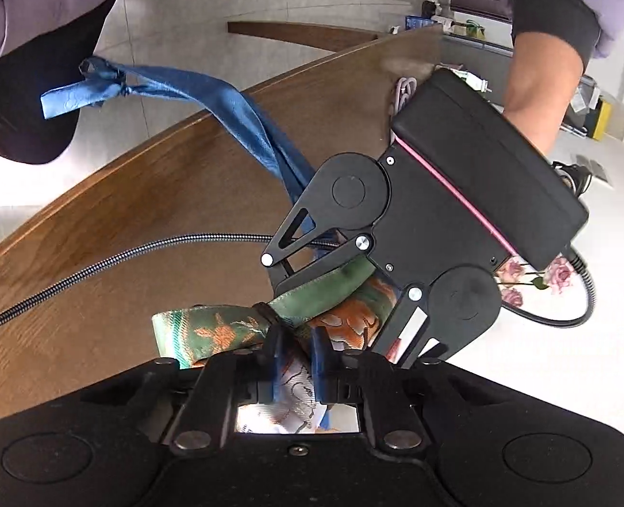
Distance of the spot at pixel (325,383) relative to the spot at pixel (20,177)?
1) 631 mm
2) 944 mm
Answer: 2
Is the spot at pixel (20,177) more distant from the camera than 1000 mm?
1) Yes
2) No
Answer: 2
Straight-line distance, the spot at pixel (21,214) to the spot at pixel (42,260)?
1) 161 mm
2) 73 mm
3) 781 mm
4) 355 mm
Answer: 3
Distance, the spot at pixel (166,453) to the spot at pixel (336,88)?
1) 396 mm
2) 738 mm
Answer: 1
